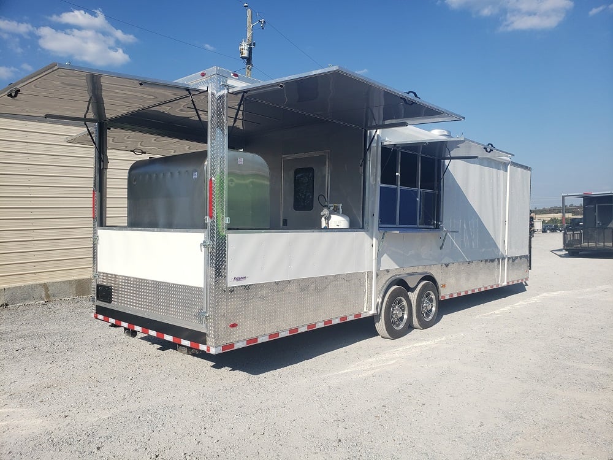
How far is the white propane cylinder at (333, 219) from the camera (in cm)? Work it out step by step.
Endpoints: (321, 220), (349, 220)
True size: about 36.7 cm
Size in pixels = 349 - 321 = 28 px
Focal length: about 480 px
Depth = focal length * true size / size in pixels = 480 * 36.7 / 28 = 629.1 cm
